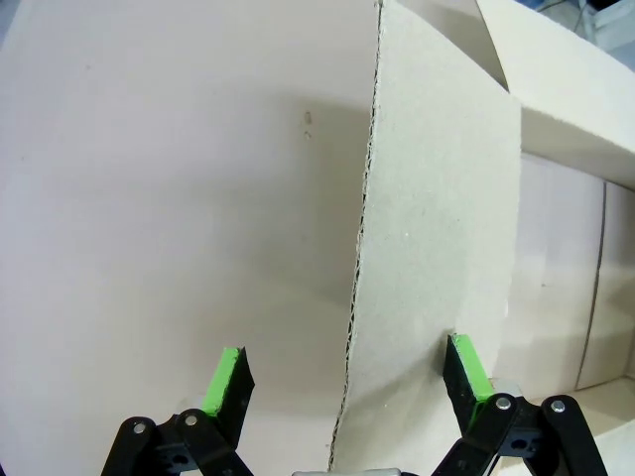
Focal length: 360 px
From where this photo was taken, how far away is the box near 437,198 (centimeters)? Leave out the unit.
13.0
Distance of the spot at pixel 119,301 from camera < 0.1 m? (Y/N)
N
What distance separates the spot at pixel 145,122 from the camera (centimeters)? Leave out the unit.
24.4
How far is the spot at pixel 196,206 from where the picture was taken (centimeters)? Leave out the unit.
25.4
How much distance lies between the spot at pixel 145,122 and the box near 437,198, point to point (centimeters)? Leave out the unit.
22.4
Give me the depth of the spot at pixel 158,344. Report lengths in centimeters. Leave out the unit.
25.6
